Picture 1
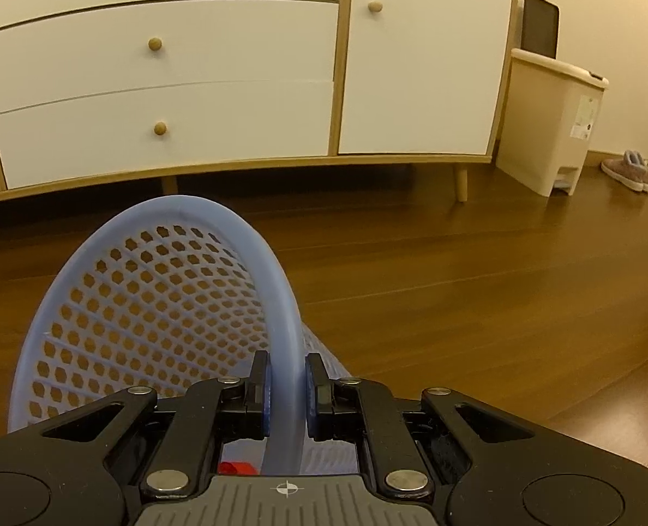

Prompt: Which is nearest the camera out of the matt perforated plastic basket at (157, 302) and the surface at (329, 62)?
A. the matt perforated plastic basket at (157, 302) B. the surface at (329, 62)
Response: A. the matt perforated plastic basket at (157, 302)

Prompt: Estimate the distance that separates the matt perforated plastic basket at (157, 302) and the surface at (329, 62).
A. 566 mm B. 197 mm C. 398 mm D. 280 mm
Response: A. 566 mm

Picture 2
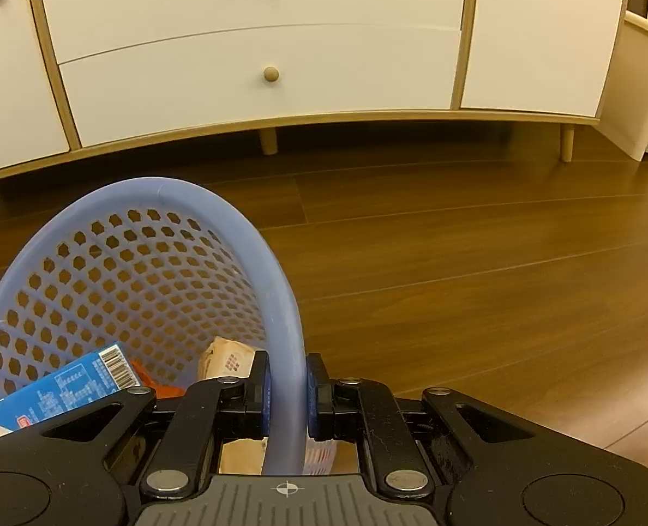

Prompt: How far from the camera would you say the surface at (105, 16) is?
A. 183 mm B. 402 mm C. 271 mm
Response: B. 402 mm

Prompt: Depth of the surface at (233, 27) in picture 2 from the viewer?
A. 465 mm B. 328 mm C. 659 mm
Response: A. 465 mm

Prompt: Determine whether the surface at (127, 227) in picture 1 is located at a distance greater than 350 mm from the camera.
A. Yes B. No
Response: B. No

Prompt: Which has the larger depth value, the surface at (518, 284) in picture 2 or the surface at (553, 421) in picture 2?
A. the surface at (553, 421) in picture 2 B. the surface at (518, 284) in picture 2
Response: B. the surface at (518, 284) in picture 2

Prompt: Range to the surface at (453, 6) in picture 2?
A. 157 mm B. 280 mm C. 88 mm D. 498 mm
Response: D. 498 mm

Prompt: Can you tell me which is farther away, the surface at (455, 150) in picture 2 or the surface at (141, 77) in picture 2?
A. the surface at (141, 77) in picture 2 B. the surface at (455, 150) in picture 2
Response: B. the surface at (455, 150) in picture 2

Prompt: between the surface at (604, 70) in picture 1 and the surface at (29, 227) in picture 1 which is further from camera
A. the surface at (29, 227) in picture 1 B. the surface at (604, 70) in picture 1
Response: B. the surface at (604, 70) in picture 1

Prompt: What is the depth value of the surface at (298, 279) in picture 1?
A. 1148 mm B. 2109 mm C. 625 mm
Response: C. 625 mm

